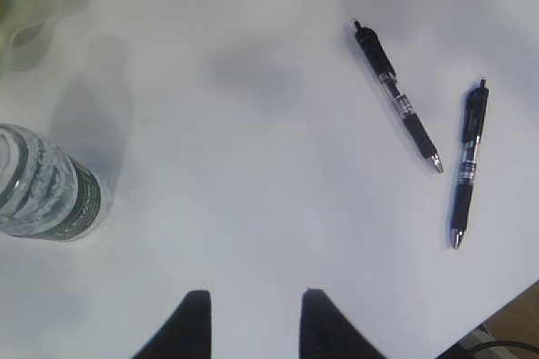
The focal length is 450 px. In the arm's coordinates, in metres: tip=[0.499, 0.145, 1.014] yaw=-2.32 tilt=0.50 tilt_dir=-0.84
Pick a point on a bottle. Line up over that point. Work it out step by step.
Bottle: at (20, 186)
Going straight down, the gripper lands at: (235, 282)
Error right in the picture ≈ -0.114 m
Error up in the picture ≈ 0.054 m
Picture right, in the arm's axes = (cos(yaw), sin(yaw)) = (cos(-2.32), sin(-2.32)) = (-0.681, -0.732)
Picture up, in the arm's axes = (-sin(yaw), cos(yaw)) = (0.732, -0.681)
Move = error right · picture right + error up · picture up = -0.114 · (-0.681, -0.732) + 0.054 · (0.732, -0.681) = (0.117, 0.047) m
Goal = tip + move = (0.499, 0.145) + (0.117, 0.047) = (0.616, 0.192) m
Distance to move = √(0.117² + 0.047²) = 0.126 m
Already lined up (within 0.02 m)? 0.126 ≥ 0.02, so no
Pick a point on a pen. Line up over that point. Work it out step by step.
Pen: at (367, 38)
Going straight down, the gripper lands at: (235, 282)
Error right in the picture ≈ 0.109 m
Error up in the picture ≈ 0.207 m
Picture right, in the arm's axes = (cos(yaw), sin(yaw)) = (cos(-2.32), sin(-2.32)) = (-0.681, -0.732)
Picture up, in the arm's axes = (-sin(yaw), cos(yaw)) = (0.732, -0.681)
Move = error right · picture right + error up · picture up = 0.109 · (-0.681, -0.732) + 0.207 · (0.732, -0.681) = (0.077, -0.221) m
Goal = tip + move = (0.499, 0.145) + (0.077, -0.221) = (0.576, -0.076) m
Distance to move = √(0.077² + (-0.221)²) = 0.234 m
Already lined up (within 0.02 m)? 0.234 ≥ 0.02, so no
